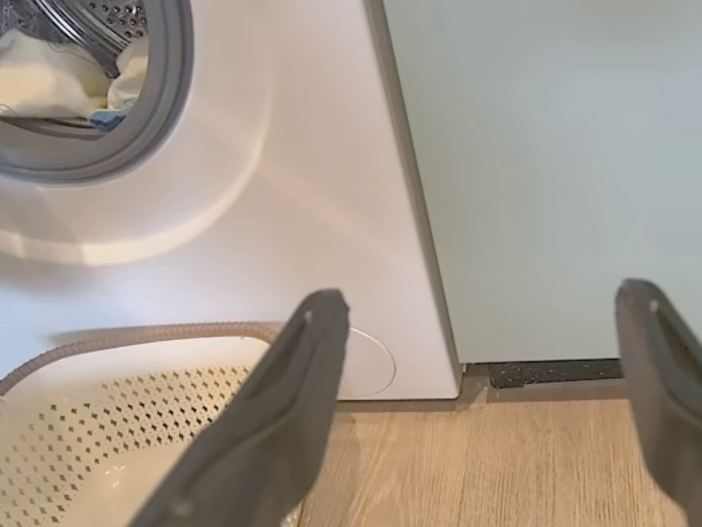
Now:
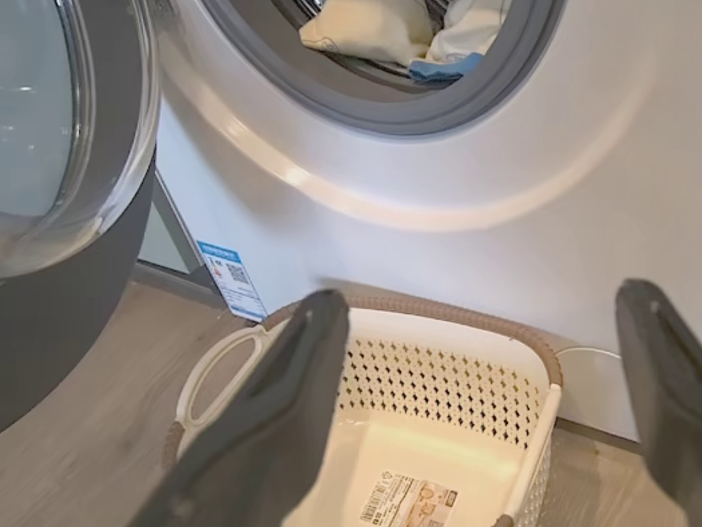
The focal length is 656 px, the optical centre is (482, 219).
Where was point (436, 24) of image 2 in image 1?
[110, 76]
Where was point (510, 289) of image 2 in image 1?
[230, 293]
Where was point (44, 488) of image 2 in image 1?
out of view
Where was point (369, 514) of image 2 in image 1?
out of view
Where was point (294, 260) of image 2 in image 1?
[23, 324]
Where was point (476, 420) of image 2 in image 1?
hidden
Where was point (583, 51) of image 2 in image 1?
[221, 73]
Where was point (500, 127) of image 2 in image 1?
[177, 151]
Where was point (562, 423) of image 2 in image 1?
hidden
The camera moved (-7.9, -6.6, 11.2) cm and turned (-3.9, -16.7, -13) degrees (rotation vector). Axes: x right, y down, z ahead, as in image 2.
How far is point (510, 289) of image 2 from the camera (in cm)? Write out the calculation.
In image 1: (230, 293)
Lens distortion: small
Corrected for the turn = (230, 293) rotated by (3.9, 16.7, 13) degrees = (427, 211)
Shift in x = 427 - 510 = -83 px
Pixels from centre = 427 - 482 = -55 px
Depth = (focal length * move right - pixels from centre * move ahead) / shift = (656 * (-7.9) - (-55) * 11.2) / (-83) = (-5182.4 - (-616)) / (-83) = -4566.4 / (-83) = 55.0 cm
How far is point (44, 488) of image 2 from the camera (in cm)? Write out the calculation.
In image 1: out of view, so can't triangulate
Depth by eye ≈ 69.4 cm
